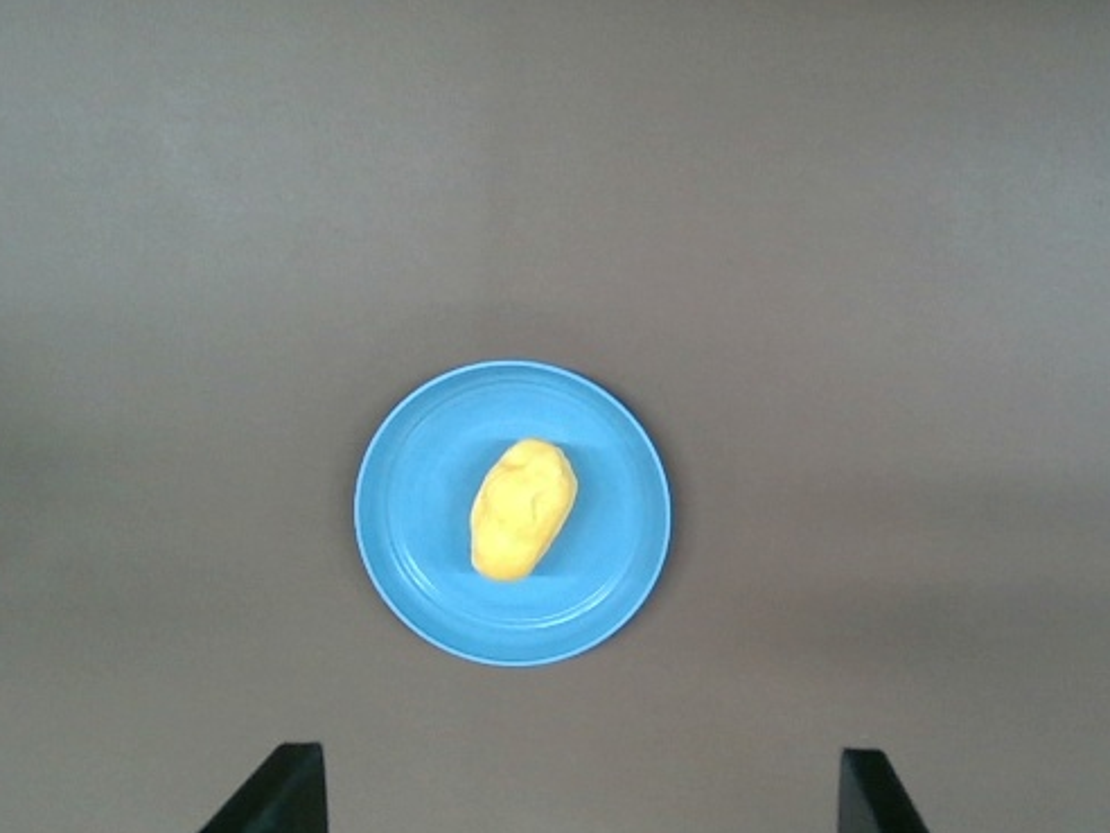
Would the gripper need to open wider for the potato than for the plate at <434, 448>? No
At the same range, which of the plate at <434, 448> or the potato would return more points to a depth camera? The plate
